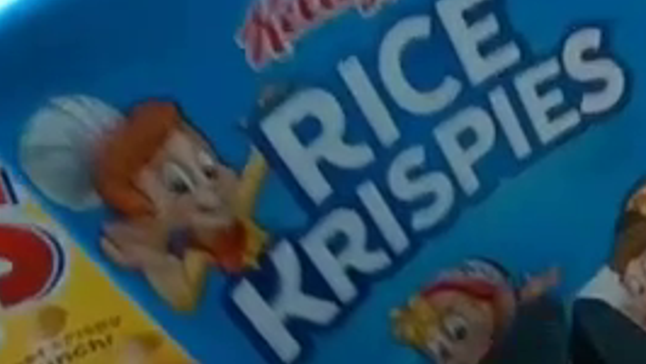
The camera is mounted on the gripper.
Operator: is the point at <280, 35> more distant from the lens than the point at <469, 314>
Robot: Nope
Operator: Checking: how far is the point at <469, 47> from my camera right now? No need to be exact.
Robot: 9 centimetres
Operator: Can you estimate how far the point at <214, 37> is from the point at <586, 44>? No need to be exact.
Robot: 4 centimetres
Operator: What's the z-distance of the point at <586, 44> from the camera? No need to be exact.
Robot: 9 centimetres
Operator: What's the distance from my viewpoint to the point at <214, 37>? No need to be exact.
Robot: 9 centimetres
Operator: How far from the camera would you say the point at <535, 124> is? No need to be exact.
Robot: 10 centimetres
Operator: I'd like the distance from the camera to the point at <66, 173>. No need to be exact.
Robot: 9 centimetres
